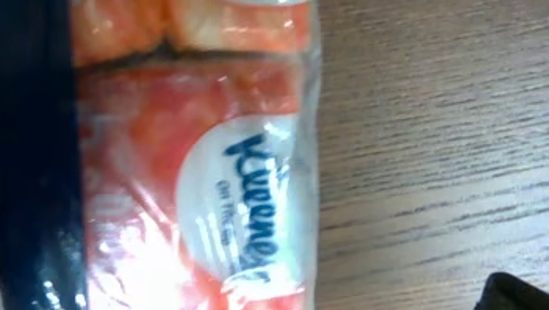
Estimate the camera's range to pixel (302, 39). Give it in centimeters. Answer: 8.4 cm
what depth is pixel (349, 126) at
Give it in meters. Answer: 0.155 m
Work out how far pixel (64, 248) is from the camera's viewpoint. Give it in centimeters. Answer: 9.0 cm
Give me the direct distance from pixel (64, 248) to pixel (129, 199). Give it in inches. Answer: 0.6 in
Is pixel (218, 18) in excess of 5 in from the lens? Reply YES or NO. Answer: NO
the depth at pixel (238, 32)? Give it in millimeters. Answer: 80 mm
